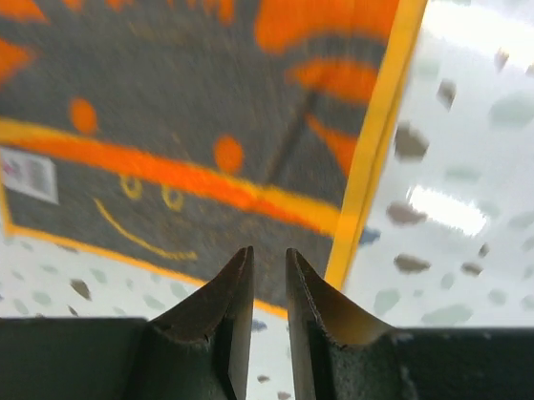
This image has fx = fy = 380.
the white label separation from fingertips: 206 mm.
